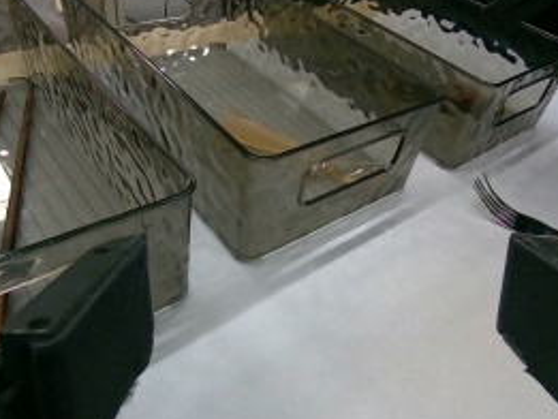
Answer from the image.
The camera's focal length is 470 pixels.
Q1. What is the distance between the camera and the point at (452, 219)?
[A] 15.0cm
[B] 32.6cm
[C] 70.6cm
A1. B

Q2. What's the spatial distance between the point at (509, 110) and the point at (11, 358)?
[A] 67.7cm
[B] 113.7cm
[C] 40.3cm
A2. C

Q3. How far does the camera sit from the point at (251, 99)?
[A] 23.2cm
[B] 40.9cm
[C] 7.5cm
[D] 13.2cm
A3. B

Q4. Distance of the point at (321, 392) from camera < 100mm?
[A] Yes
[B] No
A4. B

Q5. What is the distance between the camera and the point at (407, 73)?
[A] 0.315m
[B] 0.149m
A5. A

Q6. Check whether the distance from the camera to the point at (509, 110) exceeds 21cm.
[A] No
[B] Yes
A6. B

